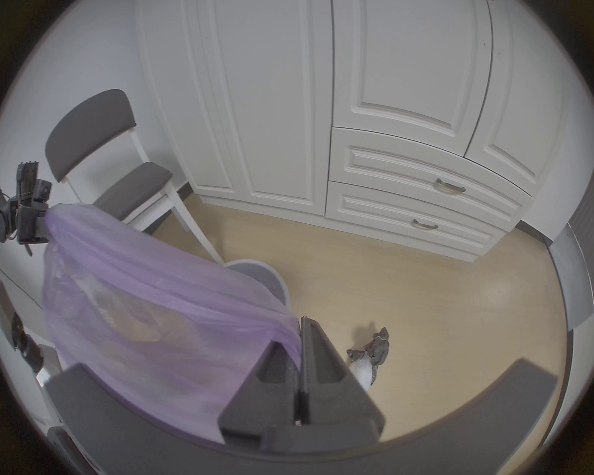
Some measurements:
Between the spot at pixel <406, 191> and the spot at pixel <385, 133>, the more distant from the lens is the spot at pixel <406, 191>.
The spot at pixel <283, 152> lies at roughly 51.4 centimetres from the camera.
From the viewpoint, the spot at pixel <204, 194> is farther than the spot at pixel <294, 207> by approximately 15.0 centimetres.
From the lens, the spot at pixel <254, 113> is about 42.6 centimetres away.
